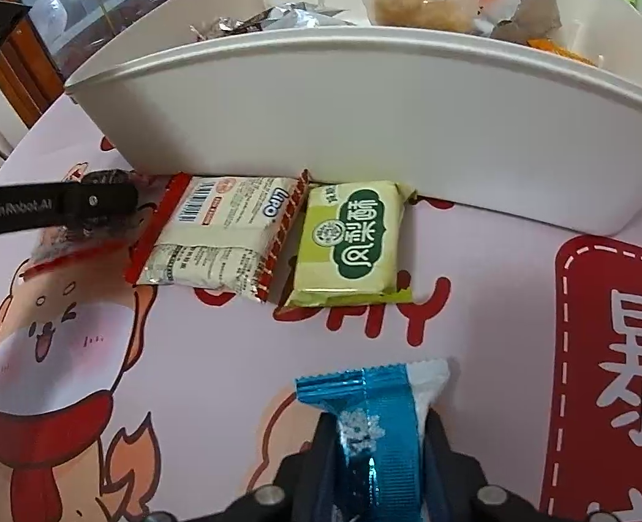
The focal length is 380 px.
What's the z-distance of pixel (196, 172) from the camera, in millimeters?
Looks like 207 millimeters.
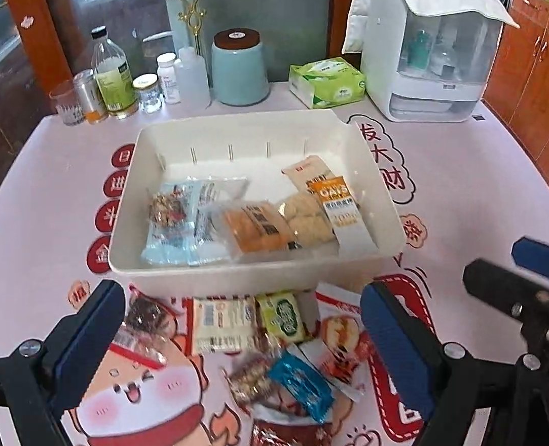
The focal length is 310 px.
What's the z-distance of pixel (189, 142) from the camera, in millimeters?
Looks like 456 millimeters.
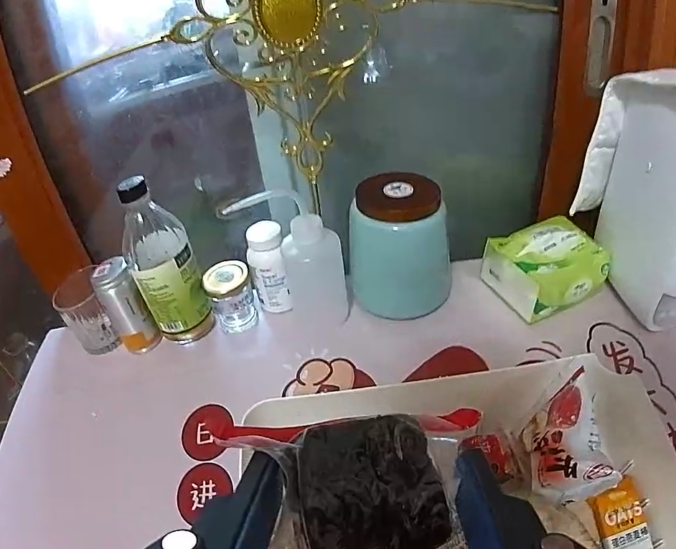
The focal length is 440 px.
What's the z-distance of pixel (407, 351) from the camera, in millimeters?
Looks like 455 millimeters.
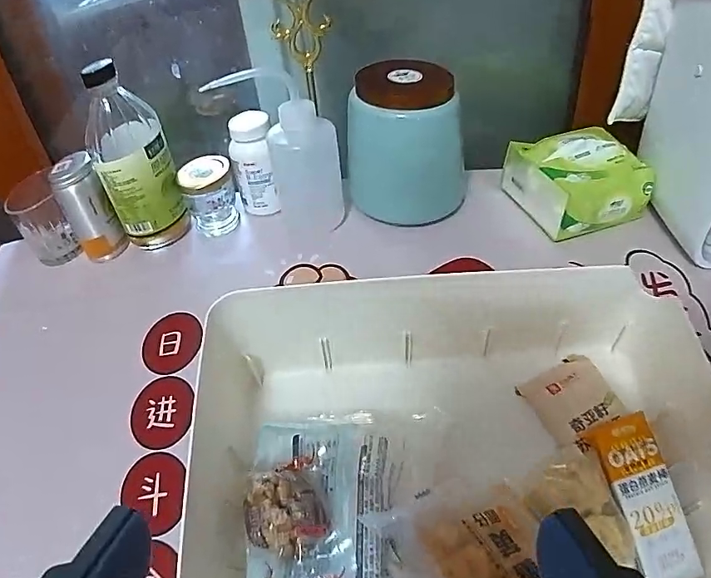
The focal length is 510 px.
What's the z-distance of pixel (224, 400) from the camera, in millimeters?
Looks like 309 millimeters.
